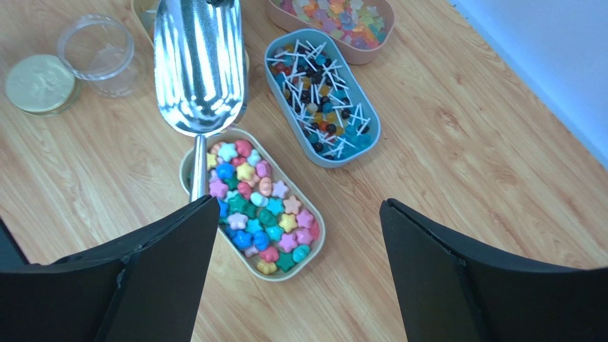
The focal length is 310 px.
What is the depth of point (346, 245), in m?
0.401
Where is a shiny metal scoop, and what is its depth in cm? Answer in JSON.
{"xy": [199, 45], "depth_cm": 19.5}
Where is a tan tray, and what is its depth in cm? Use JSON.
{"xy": [237, 136], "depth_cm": 40.9}
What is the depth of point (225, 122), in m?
0.201
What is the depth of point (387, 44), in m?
0.478
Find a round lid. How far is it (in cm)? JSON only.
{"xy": [41, 81], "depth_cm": 39.6}
